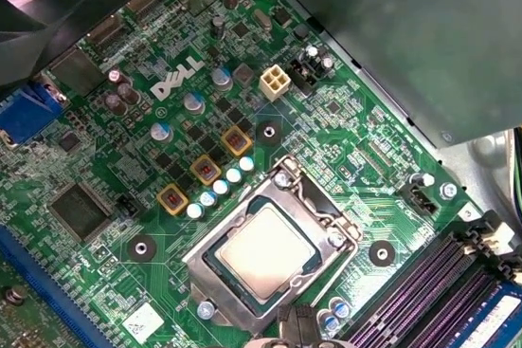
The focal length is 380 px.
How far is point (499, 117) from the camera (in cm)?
13.8
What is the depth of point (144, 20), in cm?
17.2
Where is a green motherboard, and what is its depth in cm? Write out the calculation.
Pixel: (99, 155)
Edges: (75, 302), (350, 63)
Size in the image = √((350 - 75)² + (302 - 63)²) = 364 px
True size ≈ 16.2 cm
Depth = focal length · true size / size in the image = 380 · 16.2 / 364 = 16.9 cm
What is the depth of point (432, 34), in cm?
13.5
